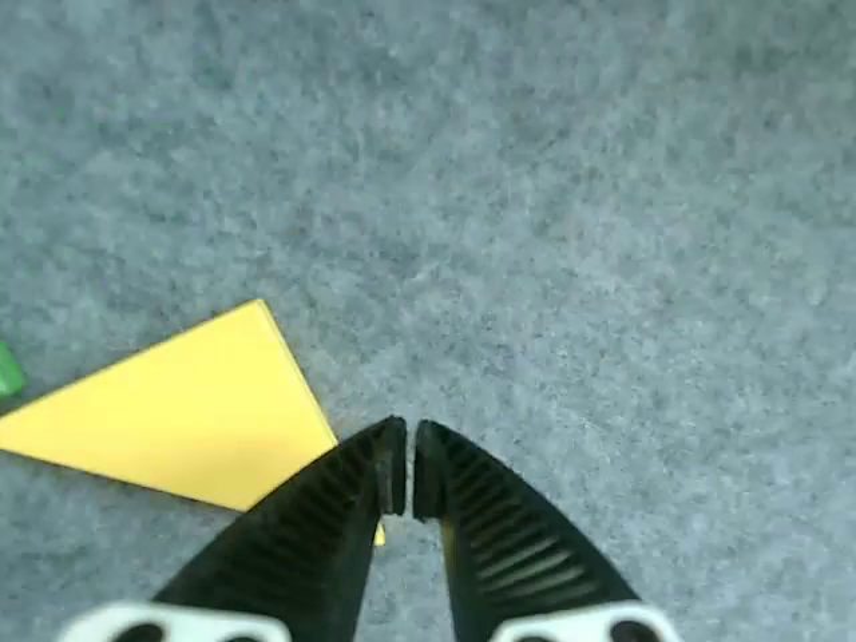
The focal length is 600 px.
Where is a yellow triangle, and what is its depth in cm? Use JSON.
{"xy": [209, 417], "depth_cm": 14.7}
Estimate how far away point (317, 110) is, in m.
0.139
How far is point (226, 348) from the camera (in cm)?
14.4
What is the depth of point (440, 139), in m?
0.144
